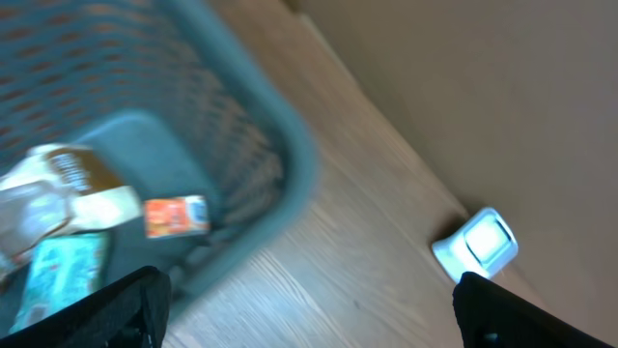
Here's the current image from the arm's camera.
(1) For the slowest grab of the teal packet @ (70, 257), should the gripper parked at the right or left edge of the picture be used?
Solution: right
(2) After mirroring the image horizontally, which of the two has the larger x coordinate, the teal packet @ (70, 257) or the orange packet @ (177, 216)?
Solution: the teal packet
(3) To set a sponge in the opposite half of the image from the orange packet @ (177, 216), should the robot put it in the right or left half?
Solution: right
